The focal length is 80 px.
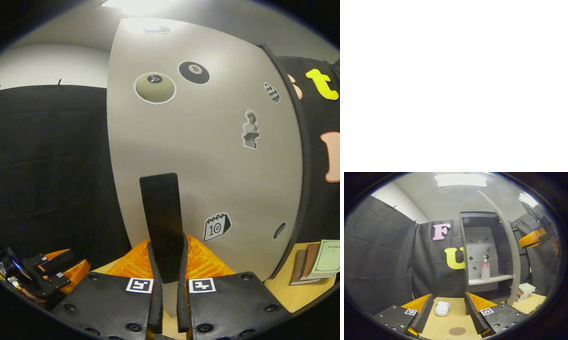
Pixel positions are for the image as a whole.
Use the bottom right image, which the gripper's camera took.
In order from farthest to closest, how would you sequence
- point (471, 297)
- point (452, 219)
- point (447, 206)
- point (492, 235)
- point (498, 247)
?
1. point (447, 206)
2. point (452, 219)
3. point (492, 235)
4. point (498, 247)
5. point (471, 297)

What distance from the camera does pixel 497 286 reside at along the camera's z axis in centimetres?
70.2

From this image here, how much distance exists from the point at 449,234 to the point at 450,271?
2.160 feet

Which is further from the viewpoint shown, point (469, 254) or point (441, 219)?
point (441, 219)

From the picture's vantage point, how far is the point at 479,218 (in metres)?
0.62

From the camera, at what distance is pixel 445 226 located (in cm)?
120.4

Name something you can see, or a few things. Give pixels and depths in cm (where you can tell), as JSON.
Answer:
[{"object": "round brown coaster", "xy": [457, 330]}, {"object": "cabinet", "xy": [466, 249]}, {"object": "table", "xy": [451, 319]}, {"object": "bottle", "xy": [485, 269], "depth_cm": 50.6}]

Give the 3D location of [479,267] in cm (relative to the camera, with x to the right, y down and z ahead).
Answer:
(25.2, 14.4, 77.7)

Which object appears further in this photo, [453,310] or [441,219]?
[441,219]

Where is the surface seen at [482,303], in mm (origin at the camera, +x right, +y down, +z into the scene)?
(47, 90, 96)

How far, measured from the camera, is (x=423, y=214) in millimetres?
2345

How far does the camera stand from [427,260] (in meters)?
1.03

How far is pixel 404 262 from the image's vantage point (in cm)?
88.5

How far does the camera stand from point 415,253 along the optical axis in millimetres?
1068

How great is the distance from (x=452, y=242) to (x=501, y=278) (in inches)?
33.29

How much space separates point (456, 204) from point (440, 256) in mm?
2317

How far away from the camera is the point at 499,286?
665mm

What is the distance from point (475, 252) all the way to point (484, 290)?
50.4 cm
